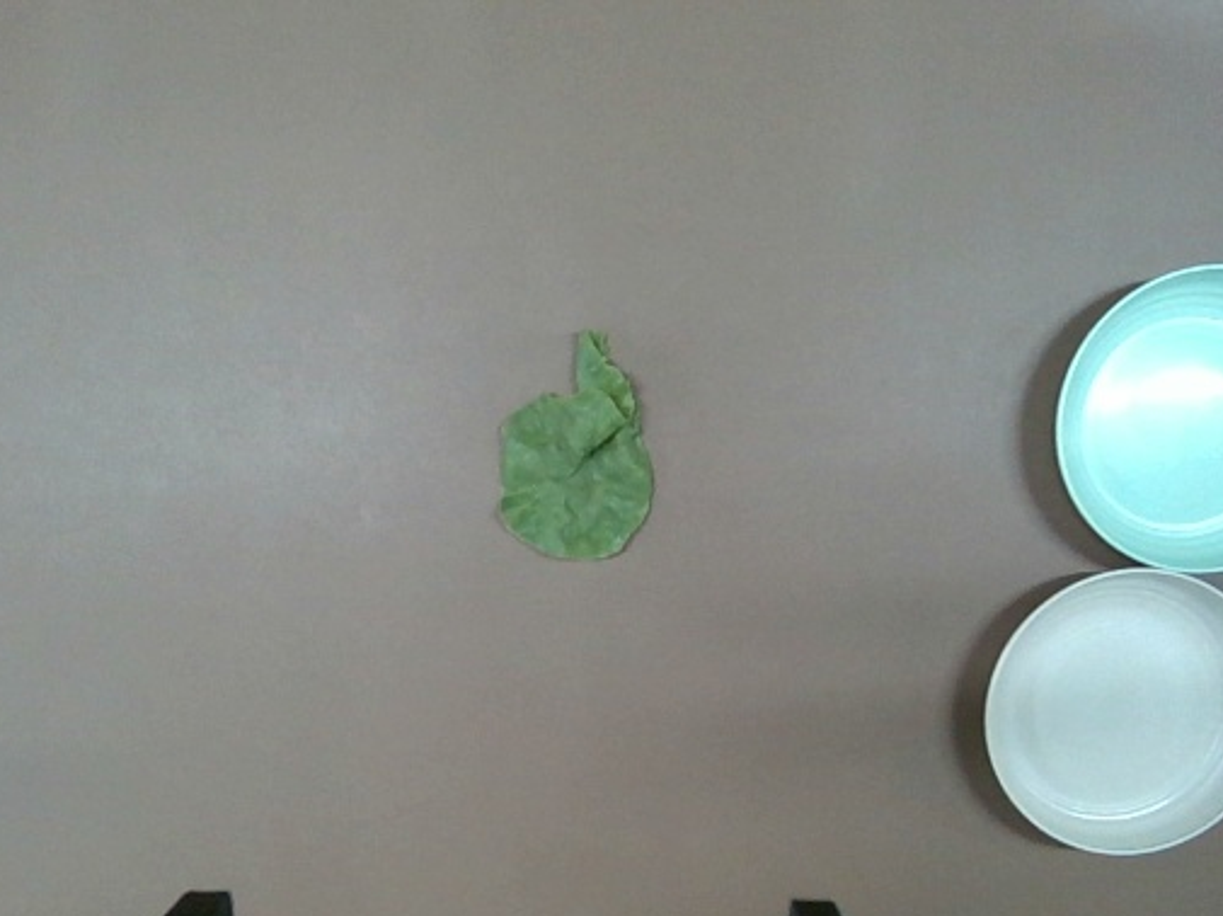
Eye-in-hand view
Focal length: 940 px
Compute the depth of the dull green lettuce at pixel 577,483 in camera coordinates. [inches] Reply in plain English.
From the lens, the dull green lettuce at pixel 577,483 is about 24.9in away.
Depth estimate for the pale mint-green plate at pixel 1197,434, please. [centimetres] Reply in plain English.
The pale mint-green plate at pixel 1197,434 is at a depth of 62.0cm.
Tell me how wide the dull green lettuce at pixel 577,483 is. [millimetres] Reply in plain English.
To fit around the dull green lettuce at pixel 577,483, the fingers should spread 94mm.
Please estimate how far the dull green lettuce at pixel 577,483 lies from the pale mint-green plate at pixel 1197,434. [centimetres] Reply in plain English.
The 3D distance between the dull green lettuce at pixel 577,483 and the pale mint-green plate at pixel 1197,434 comes to 41.5cm.
